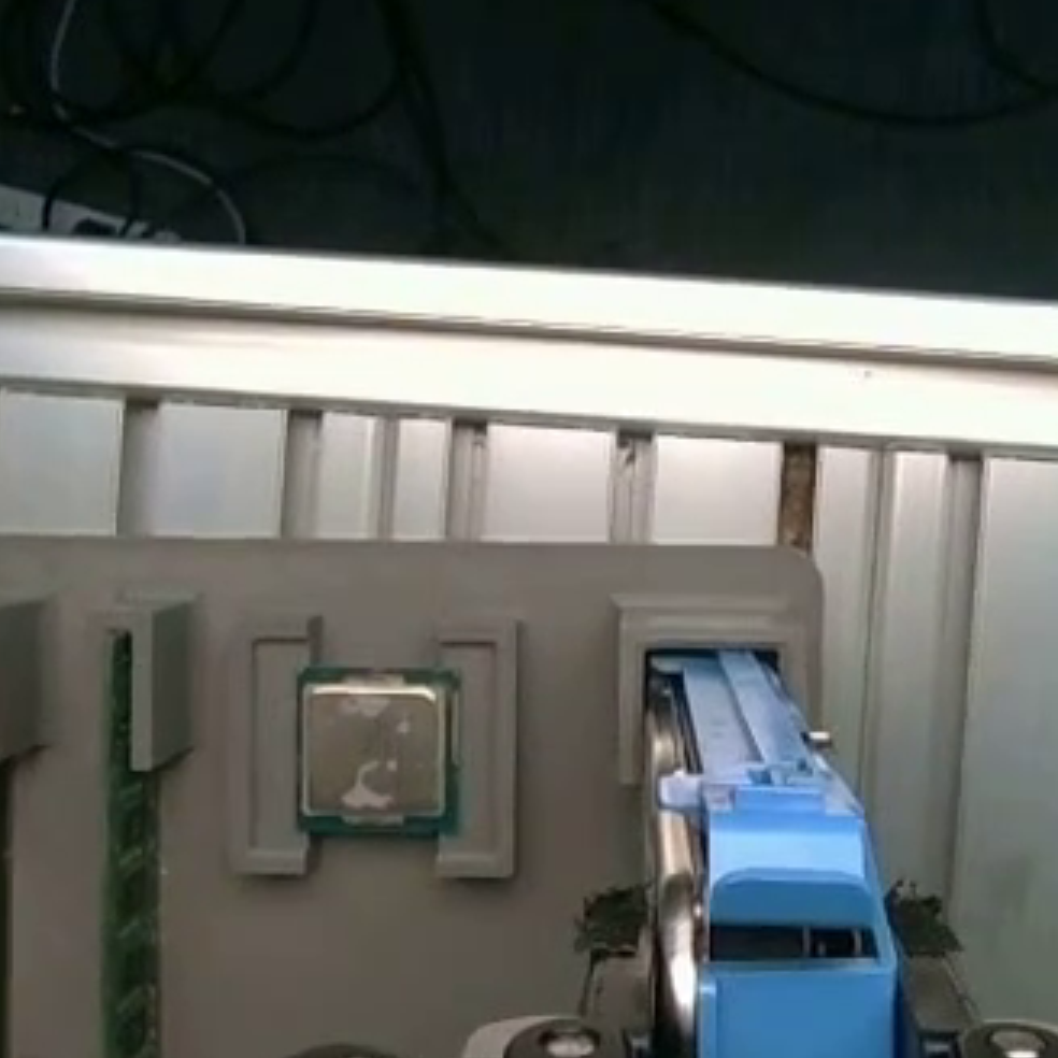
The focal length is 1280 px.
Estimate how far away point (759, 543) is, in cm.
30.9
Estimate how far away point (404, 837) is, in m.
0.300
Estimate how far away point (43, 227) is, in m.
1.126
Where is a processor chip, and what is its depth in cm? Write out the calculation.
Position in the image: (375, 727)
Opposite edges: (379, 672), (379, 830)
Size in the image = 830 - 672 = 158 px
True size ≈ 3.6 cm
Depth = focal length · true size / size in the image = 1280 · 3.6 / 158 = 29.2 cm
